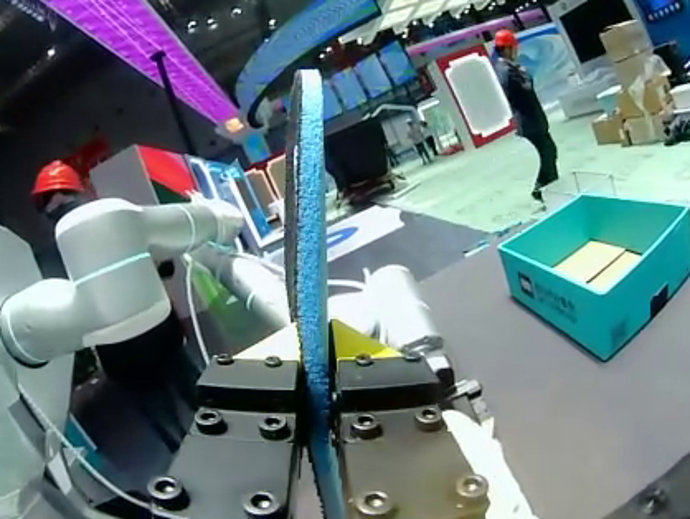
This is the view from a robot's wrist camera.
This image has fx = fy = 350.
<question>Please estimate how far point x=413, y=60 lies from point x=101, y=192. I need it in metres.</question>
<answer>7.50</answer>
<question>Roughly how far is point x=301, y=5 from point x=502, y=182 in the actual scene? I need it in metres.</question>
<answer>6.33</answer>
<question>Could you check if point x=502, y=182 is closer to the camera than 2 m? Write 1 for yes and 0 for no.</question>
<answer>0</answer>
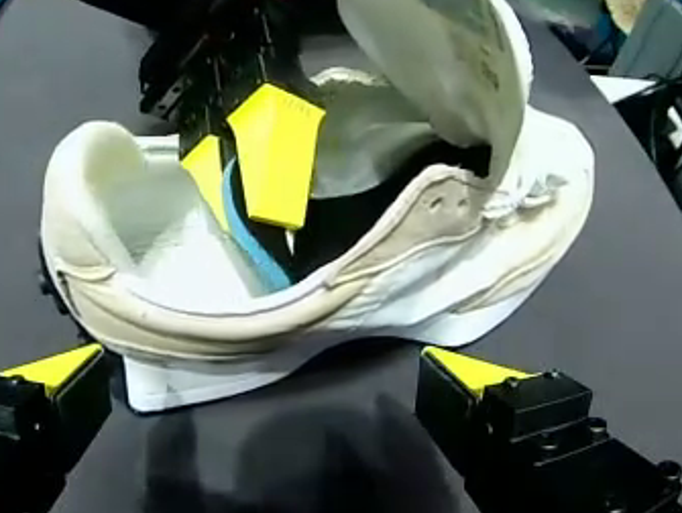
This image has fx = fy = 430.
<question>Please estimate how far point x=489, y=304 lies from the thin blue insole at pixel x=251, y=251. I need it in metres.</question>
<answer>0.12</answer>
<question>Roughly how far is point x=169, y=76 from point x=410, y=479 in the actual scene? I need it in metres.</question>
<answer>0.22</answer>
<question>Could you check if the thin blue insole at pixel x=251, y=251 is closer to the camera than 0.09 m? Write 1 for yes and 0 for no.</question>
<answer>0</answer>
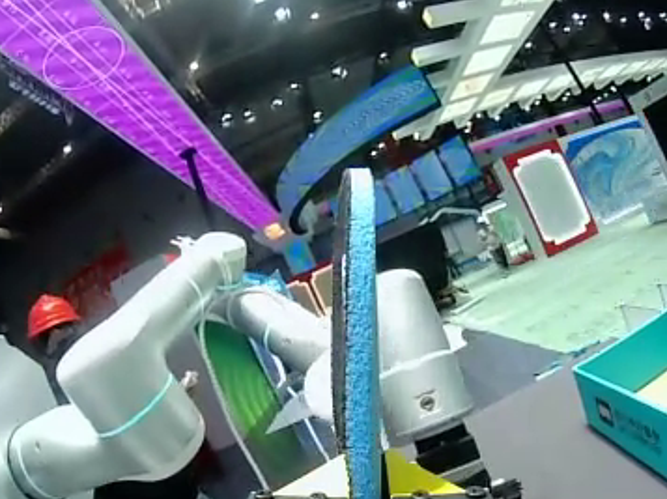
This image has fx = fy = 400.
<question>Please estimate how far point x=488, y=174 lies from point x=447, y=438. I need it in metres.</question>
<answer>8.71</answer>
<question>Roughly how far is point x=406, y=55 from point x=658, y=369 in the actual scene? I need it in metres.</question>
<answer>8.27</answer>
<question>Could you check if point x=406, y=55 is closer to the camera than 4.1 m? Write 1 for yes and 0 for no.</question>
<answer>0</answer>
